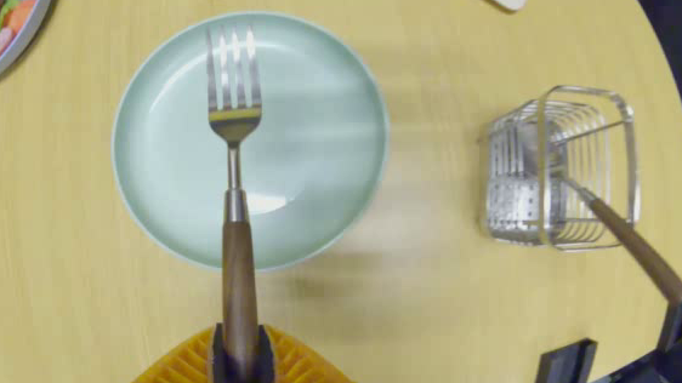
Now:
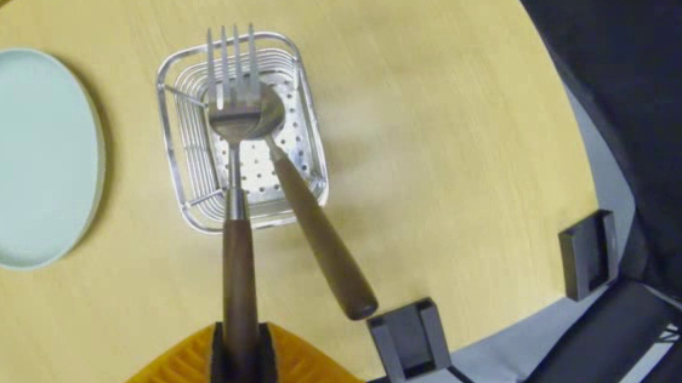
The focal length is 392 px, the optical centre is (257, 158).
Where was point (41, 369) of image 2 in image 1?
hidden
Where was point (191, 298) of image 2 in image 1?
[411, 320]
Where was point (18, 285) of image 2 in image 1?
[183, 280]
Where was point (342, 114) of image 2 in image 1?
[574, 169]
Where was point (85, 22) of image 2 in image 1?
[360, 17]
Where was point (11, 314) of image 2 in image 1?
[149, 312]
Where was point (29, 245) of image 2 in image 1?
hidden
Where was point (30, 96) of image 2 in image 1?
[288, 70]
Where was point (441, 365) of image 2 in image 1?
out of view
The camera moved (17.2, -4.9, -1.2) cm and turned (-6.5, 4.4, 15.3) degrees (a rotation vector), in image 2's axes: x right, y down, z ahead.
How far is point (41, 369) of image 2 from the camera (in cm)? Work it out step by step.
Match in image 1: hidden, so can't triangulate
Depth by eye ~ 29.6 cm
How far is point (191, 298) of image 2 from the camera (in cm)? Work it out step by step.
Match in image 1: (411, 320)
Lens distortion: too large to triangulate
Depth by eye ~ 27.9 cm
